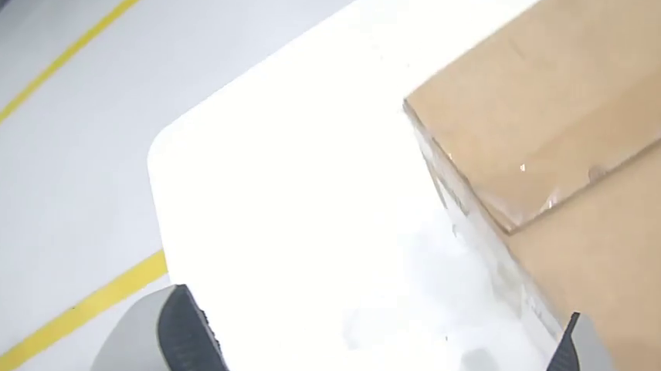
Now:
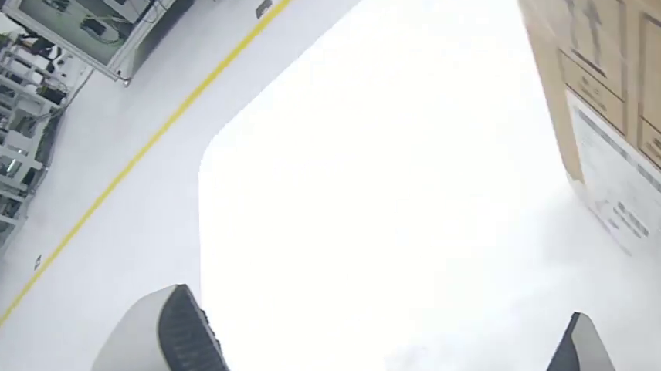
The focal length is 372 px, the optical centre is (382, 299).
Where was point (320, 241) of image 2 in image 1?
[279, 230]
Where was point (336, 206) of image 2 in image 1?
[290, 204]
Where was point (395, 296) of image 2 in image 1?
[340, 270]
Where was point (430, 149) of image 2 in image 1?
[360, 170]
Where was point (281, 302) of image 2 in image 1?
[250, 276]
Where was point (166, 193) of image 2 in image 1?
[44, 159]
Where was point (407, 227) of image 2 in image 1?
[346, 224]
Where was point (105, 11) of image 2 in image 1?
out of view
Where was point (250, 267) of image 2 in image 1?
[217, 248]
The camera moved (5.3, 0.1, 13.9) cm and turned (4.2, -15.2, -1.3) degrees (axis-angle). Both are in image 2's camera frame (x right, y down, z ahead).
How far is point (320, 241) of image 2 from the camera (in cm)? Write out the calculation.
Same point in image 1: (279, 230)
Lens distortion: small
With the camera's turn undone = (279, 230) rotated by (-4.2, 15.2, 1.3) degrees = (382, 259)
Disparity in x = 382 - 320 = 62 px
Pixels from centre = 382 - 382 = 0 px
Depth = (focal length * move right - pixels from centre * move ahead) / disparity = (372 * 5.3 - 0 * 13.9) / 62 = (1971.6 - 0) / 62 = 1971.6 / 62 = 31.8 cm
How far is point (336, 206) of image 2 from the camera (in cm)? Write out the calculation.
Same point in image 1: (290, 204)
Lens distortion: small
With the camera's turn undone = (290, 204) rotated by (-4.2, 15.2, 1.3) degrees = (393, 234)
Disparity in x = 393 - 336 = 57 px
Pixels from centre = 393 - 382 = 11 px
Depth = (focal length * move right - pixels from centre * move ahead) / disparity = (372 * 5.3 - 11 * 13.9) / 57 = (1971.6 - 152.9) / 57 = 1818.7 / 57 = 31.9 cm
